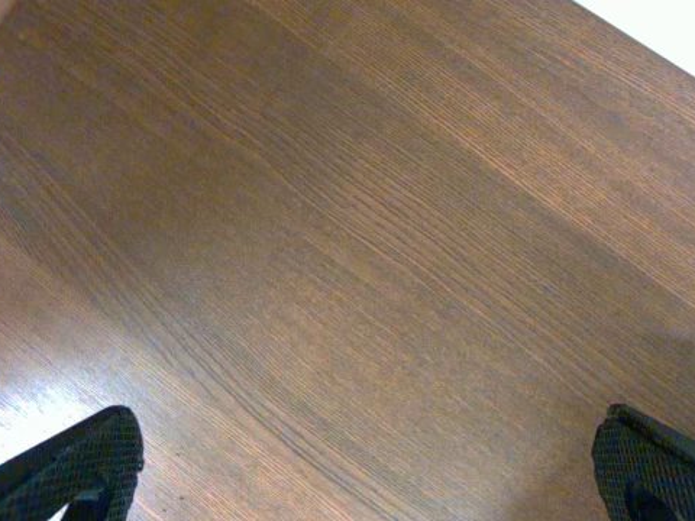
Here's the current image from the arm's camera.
**Question:** How far apart are point (416, 181) and point (278, 196) in real space, point to point in mm? Tell me briefly.
**Answer:** Close to 111 mm.

**Question:** Kindly provide the distance between point (364, 219) and point (13, 449). Use mm. Tell me briefly.
**Answer:** Just about 340 mm.

**Question:** Give an estimate of the distance between point (264, 436) and point (340, 164). Use mm. Tell me briefly.
**Answer:** Approximately 222 mm.

**Question:** Depth estimate for point (359, 463), please. Use mm. Tell me briefly.
**Answer:** The camera is 358 mm from point (359, 463).

**Question:** What's the depth to point (13, 449) in mm? Tell me briefly.
**Answer:** 394 mm from the camera.

**Question:** Depth to point (278, 196), please. Use mm. Tell me briefly.
**Answer:** Depth: 383 mm.

